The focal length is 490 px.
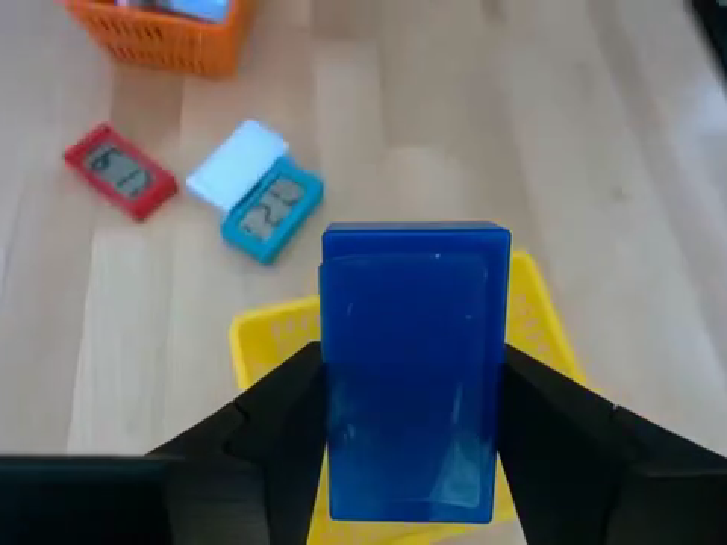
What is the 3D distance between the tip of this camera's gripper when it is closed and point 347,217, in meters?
0.214

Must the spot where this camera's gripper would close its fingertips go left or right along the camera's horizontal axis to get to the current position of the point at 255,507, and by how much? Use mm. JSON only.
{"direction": "left", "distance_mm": 22}

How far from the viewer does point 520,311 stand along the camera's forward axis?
0.255 metres

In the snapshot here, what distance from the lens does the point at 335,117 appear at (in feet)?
1.136

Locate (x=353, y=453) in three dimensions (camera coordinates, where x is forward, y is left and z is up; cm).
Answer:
(10.0, 0.2, -3.7)

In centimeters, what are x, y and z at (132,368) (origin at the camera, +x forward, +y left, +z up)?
(26.7, 12.7, -5.3)

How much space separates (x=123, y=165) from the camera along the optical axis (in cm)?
30.3

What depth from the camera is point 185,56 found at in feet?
1.088

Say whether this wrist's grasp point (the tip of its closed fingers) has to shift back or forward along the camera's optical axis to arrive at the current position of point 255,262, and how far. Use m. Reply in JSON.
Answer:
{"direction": "forward", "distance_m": 0.188}

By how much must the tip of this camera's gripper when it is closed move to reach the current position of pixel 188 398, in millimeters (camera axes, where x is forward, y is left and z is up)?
(154, 104, -48)

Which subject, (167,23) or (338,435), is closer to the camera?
(338,435)

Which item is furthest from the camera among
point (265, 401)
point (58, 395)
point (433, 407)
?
point (58, 395)

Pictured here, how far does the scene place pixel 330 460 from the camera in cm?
10.1

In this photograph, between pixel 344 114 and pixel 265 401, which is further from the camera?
pixel 344 114

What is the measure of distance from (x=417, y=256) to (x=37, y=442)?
0.255 meters

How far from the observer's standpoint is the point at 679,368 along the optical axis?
0.293 meters

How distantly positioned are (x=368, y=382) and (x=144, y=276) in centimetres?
23.3

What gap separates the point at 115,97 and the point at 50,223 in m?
0.102

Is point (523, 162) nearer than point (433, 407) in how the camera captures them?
No

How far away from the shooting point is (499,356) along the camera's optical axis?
0.094 meters

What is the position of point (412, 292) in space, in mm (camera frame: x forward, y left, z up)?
(92, -9, -4)

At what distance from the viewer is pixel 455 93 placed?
1.195 feet

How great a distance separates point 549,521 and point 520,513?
1.1 cm

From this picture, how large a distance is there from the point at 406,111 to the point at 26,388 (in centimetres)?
29.2

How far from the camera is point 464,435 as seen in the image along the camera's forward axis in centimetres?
9.7

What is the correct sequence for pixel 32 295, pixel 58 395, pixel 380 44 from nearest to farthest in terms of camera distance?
pixel 58 395 → pixel 32 295 → pixel 380 44

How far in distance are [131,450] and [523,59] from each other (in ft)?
1.249
